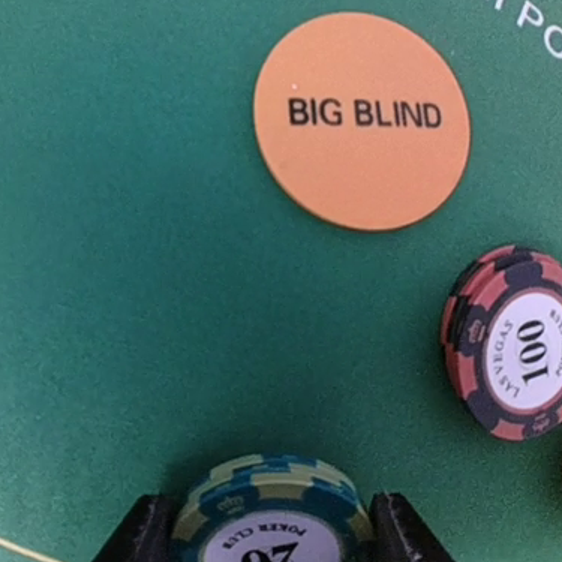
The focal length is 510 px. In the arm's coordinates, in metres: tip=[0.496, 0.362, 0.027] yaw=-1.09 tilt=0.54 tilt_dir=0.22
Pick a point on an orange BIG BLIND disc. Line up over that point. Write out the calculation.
Orange BIG BLIND disc: at (360, 120)
Spot straight below the gripper: (270, 523)
Offset right in the image ~ 0.020 m
Offset up in the image ~ 0.082 m
Image right, in the arm's axes = (cos(yaw), sin(yaw)) = (cos(-1.09), sin(-1.09)) = (0.462, -0.887)
Image up, in the arm's axes = (-sin(yaw), cos(yaw)) = (0.887, 0.462)
Move = offset right * image right + offset up * image up = 0.020 * (0.462, -0.887) + 0.082 * (0.887, 0.462) = (0.082, 0.020) m
Target = tip + move = (0.496, 0.362) + (0.082, 0.020) = (0.578, 0.382) m
Length of the move = sqrt(0.082**2 + 0.020**2) = 0.084 m
Lined up already (within 0.02 m)? 0.084 >= 0.02, so no
